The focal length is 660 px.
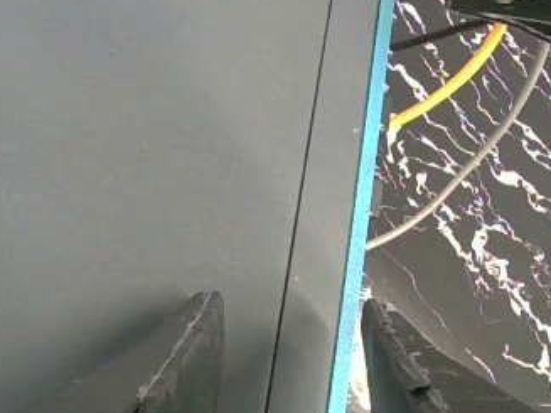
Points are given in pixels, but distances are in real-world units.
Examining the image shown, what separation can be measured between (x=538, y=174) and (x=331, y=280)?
0.541 meters

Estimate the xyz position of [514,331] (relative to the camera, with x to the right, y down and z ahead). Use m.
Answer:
(0.216, 0.113, 0.580)

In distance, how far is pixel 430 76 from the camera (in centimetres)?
63.6

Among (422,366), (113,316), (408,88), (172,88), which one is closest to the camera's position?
(422,366)

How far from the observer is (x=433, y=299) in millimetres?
560

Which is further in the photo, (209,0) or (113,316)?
(209,0)

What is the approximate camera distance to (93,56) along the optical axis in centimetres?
16.6

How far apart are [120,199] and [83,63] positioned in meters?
0.036

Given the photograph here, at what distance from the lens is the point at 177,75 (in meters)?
0.172

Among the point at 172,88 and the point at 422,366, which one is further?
the point at 172,88

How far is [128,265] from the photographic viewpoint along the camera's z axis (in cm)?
15.5

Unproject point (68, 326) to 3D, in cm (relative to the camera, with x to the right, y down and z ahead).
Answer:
(-4.6, 2.7, 14.6)

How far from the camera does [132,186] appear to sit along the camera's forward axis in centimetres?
16.0

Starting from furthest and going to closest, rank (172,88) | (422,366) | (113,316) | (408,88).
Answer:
(408,88)
(172,88)
(113,316)
(422,366)

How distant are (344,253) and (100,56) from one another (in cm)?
8.0

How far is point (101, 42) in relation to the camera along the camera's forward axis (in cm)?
16.8

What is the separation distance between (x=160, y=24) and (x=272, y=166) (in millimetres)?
47

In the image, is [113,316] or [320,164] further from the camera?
[320,164]

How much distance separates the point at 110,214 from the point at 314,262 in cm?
5.3

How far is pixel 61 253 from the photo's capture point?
15.0 cm

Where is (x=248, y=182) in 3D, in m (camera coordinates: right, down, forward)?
(-0.007, -0.006, 0.171)

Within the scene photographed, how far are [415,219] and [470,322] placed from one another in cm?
10.9

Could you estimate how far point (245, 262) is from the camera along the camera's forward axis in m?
0.164
